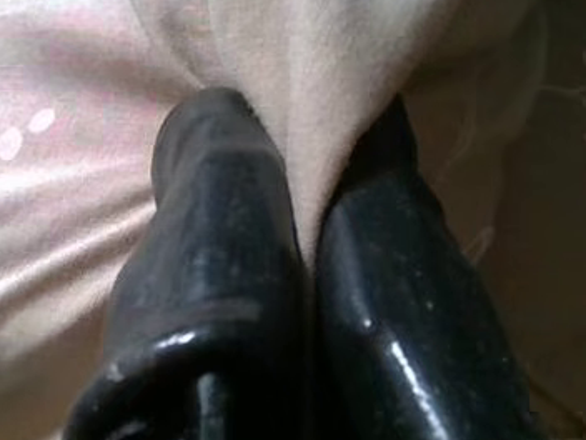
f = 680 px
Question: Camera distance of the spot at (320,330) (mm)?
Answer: It's about 61 mm away.

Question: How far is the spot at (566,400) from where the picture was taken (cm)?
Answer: It's 30.0 cm away.

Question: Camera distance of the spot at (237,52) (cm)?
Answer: 7.3 cm.

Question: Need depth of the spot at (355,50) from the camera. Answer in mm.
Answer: About 65 mm from the camera.

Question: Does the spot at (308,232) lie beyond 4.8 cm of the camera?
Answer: yep

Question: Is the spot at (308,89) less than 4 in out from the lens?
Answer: yep

